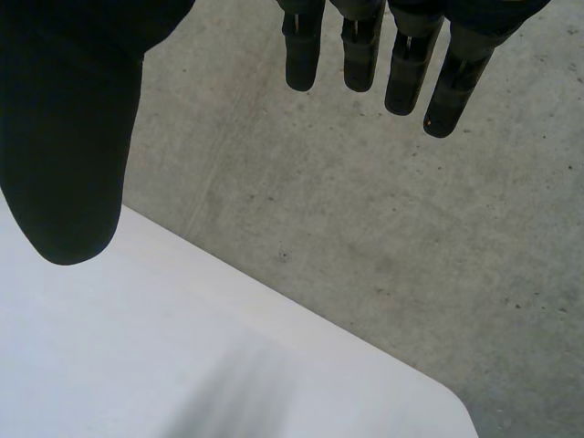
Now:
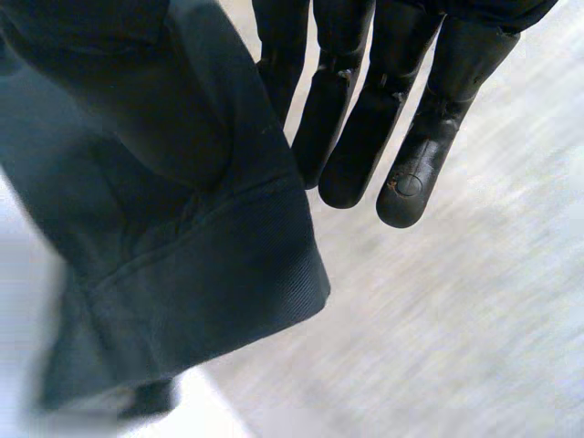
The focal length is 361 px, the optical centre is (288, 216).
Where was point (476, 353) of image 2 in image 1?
[473, 166]
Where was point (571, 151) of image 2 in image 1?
out of view
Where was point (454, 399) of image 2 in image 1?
[467, 210]
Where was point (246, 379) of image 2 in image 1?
[294, 267]
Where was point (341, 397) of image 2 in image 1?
[376, 248]
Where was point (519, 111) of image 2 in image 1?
out of view
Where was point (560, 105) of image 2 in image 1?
out of view
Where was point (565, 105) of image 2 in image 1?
out of view
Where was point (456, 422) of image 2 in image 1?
[474, 227]
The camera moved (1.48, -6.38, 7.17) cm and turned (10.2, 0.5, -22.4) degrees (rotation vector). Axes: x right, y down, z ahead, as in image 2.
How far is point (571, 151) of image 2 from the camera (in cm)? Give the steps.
In image 1: out of view, so can't triangulate
Depth by eye ≈ 56.1 cm
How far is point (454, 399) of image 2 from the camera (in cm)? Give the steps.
In image 1: (467, 210)
Lens distortion: small
Without the rotation = (467, 210) rotated by (-10.2, -0.5, 22.4) degrees = (444, 343)
Parallax in y = 343 - 399 = -56 px
Pixels from centre = 343 - 216 = 127 px
Depth = (focal length · move down - pixels from centre · move ahead) / parallax = (361 · (-6.38) - 127 · 7.17) / (-56) = (-2303.18 - 910.59) / (-56) = -3213.77 / (-56) = 57.4 cm
